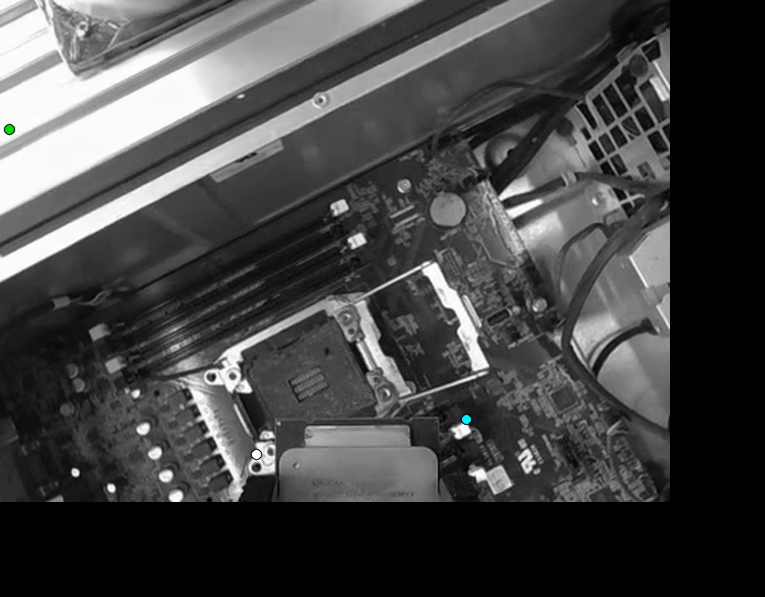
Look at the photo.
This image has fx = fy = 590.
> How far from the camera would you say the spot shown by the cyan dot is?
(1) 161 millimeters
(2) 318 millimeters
2
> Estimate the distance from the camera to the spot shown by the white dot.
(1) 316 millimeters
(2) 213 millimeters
1
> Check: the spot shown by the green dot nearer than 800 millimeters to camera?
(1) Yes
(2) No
1
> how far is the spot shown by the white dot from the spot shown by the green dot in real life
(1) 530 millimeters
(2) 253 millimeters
2
